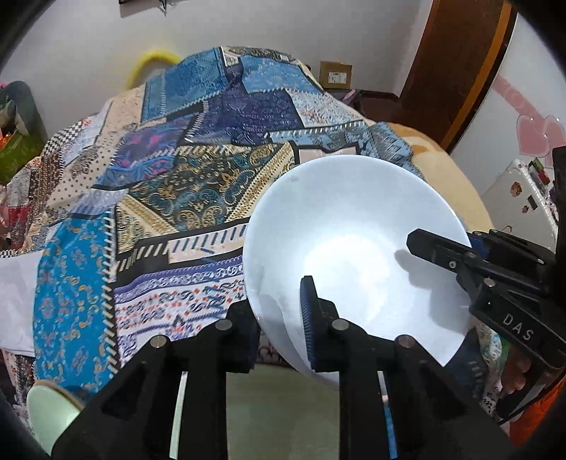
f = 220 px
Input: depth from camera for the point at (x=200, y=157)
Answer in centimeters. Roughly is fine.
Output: I'd say 29 cm.
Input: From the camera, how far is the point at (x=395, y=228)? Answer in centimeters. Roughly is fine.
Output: I'd estimate 15 cm.
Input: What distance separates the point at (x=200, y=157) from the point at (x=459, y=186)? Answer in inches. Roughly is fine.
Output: About 16 in apart.
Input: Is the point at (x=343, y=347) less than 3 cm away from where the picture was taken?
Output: No
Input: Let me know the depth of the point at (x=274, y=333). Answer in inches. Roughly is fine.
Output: The depth is 3 in.
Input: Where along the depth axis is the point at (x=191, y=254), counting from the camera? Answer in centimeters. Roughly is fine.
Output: Roughly 20 cm from the viewpoint.
